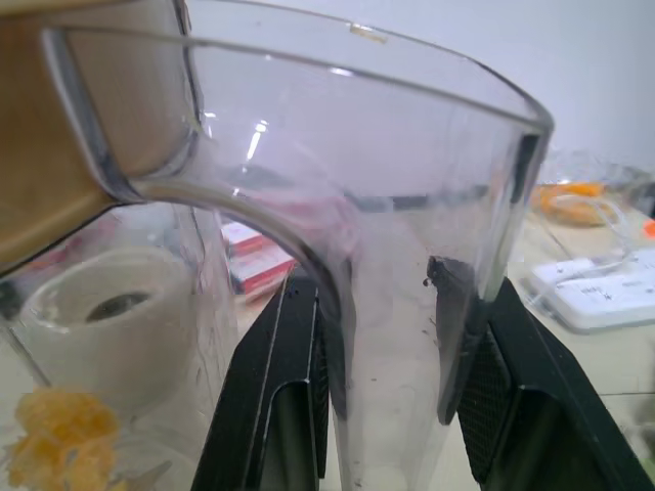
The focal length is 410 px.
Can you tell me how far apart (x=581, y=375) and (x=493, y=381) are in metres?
0.017

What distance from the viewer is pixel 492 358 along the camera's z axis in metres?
0.064

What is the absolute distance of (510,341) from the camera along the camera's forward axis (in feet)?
0.213

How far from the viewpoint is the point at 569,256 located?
44.4 centimetres

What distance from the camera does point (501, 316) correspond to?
0.226 feet

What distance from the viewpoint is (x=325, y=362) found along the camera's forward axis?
7.1 cm

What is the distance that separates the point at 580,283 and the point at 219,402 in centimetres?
43.1

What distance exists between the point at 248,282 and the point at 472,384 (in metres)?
0.316

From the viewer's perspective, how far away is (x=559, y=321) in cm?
37.8

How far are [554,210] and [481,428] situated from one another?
57.7 centimetres

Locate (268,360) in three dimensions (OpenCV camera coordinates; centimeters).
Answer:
(-0.8, 1.8, 6.2)

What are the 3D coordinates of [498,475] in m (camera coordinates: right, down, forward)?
(0.028, 0.036, 0.064)

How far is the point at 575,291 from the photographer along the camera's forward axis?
0.386m

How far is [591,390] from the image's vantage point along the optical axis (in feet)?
0.217

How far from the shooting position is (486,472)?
67 millimetres

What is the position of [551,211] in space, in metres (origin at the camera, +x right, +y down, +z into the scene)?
(0.312, -0.047, 0.557)

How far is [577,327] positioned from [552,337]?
353 mm

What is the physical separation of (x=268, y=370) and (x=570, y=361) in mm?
51
